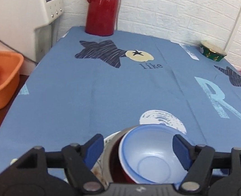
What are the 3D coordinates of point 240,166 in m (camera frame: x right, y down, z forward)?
(0.056, 0.034, 0.061)

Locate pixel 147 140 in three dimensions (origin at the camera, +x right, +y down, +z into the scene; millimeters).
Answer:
(38, 61, 234)

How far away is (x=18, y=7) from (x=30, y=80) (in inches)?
13.93

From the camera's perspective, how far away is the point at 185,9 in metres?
0.724

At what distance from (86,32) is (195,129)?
0.602 m

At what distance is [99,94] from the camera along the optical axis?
385 mm

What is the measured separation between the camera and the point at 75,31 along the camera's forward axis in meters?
0.693

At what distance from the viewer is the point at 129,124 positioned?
330mm

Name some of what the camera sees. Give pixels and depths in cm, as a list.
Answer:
- red thermos [102,3]: 61.9 cm
- green bowl [213,51]: 71.3 cm

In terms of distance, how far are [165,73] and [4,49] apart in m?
0.679

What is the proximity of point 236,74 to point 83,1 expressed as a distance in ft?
2.715

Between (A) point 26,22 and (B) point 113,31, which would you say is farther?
(B) point 113,31

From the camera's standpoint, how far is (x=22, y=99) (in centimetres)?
32.8

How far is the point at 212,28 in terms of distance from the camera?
779 millimetres

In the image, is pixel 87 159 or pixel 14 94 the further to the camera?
pixel 14 94

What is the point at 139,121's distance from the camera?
0.342 meters

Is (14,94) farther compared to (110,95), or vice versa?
(14,94)

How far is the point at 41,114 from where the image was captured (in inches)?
12.14
